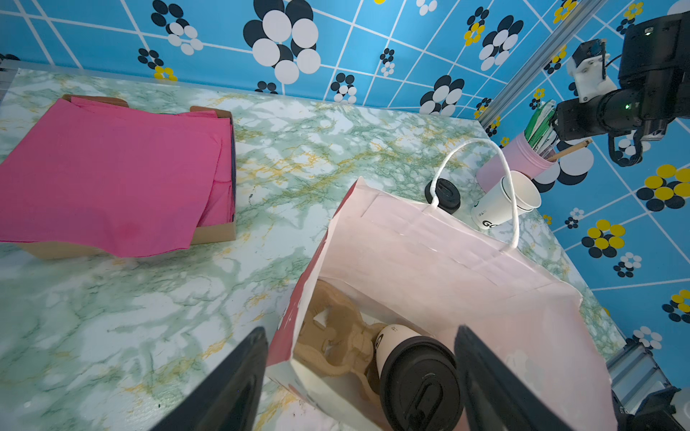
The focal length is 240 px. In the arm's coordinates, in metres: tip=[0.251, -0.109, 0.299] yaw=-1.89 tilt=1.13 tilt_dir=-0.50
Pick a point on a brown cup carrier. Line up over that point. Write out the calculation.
Brown cup carrier: at (334, 349)
Spot straight below the gripper: (277, 374)
Offset right in the image: about 0.066 m
Offset up in the image: about 0.026 m
Image right, in the arm's axes = (cos(yaw), sin(yaw)) = (cos(-1.89), sin(-1.89)) = (-0.314, -0.949)
Image up, in the arm's axes = (-sin(yaw), cos(yaw)) = (0.949, -0.314)
Move = offset right * image right + offset up * image up = 0.066 * (-0.314, -0.949) + 0.026 * (0.949, -0.314) = (0.004, -0.071) m
Goal = tip + move = (0.251, -0.109) + (0.004, -0.071) = (0.255, -0.180) m
Length of the move = sqrt(0.004^2 + (-0.071)^2) = 0.071 m
Already lined up (within 0.02 m)? 0.071 >= 0.02, so no
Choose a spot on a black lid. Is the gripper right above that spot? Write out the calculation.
Black lid: at (420, 385)
Spot straight below the gripper: (277, 374)
Offset right in the image: about 0.124 m
Offset up in the image: about -0.012 m
Image right, in the arm's axes = (cos(yaw), sin(yaw)) = (cos(-1.89), sin(-1.89)) = (-0.314, -0.949)
Image up, in the arm's axes = (-sin(yaw), cos(yaw)) = (0.949, -0.314)
Move = offset right * image right + offset up * image up = 0.124 * (-0.314, -0.949) + (-0.012) * (0.949, -0.314) = (-0.050, -0.114) m
Goal = tip + move = (0.251, -0.109) + (-0.050, -0.114) = (0.201, -0.223) m
Length of the move = sqrt((-0.050)^2 + (-0.114)^2) = 0.124 m
Lined up (within 0.02 m)? 0.124 >= 0.02, so no
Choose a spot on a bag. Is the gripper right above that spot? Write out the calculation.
Bag: at (425, 274)
Spot straight below the gripper: (277, 374)
Offset right in the image: about 0.122 m
Offset up in the image: about 0.079 m
Image right, in the arm's axes = (cos(yaw), sin(yaw)) = (cos(-1.89), sin(-1.89)) = (-0.314, -0.949)
Image up, in the arm's axes = (-sin(yaw), cos(yaw)) = (0.949, -0.314)
Move = offset right * image right + offset up * image up = 0.122 * (-0.314, -0.949) + 0.079 * (0.949, -0.314) = (0.037, -0.141) m
Goal = tip + move = (0.251, -0.109) + (0.037, -0.141) = (0.288, -0.250) m
Length of the move = sqrt(0.037^2 + (-0.141)^2) = 0.146 m
Lined up (within 0.02 m)? 0.146 >= 0.02, so no
